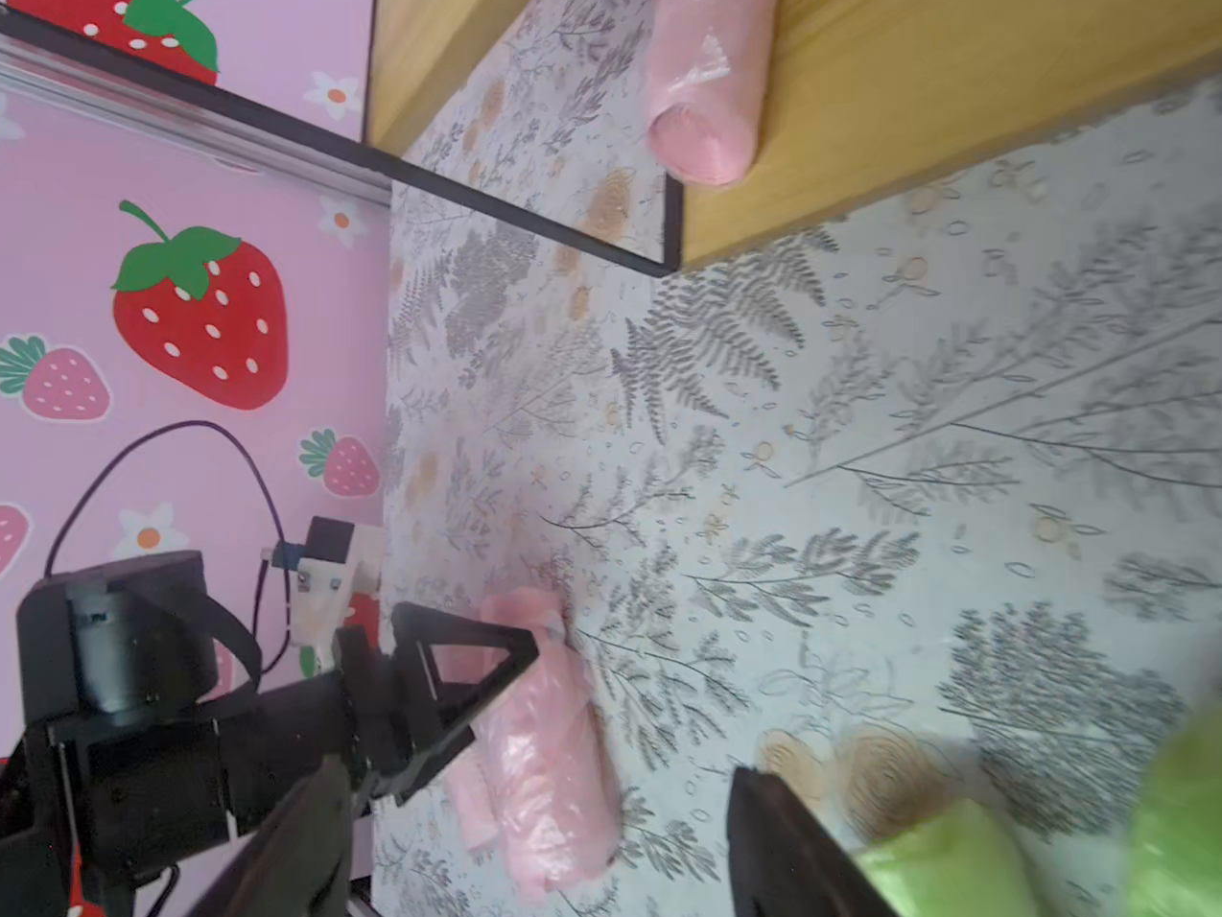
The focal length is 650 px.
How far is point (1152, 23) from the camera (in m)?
0.18
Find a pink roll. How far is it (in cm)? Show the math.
Location: (726, 12)
Edges: (654, 21), (771, 39)
Size in the image = √((771 − 654)² + (39 − 21)²) = 118 px
Physical size ≈ 4.9 cm
Distance = focal length × physical size ÷ size in the image = 650 × 4.9 ÷ 118 = 27.0 cm
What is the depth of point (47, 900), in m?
0.23
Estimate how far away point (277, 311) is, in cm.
71.5
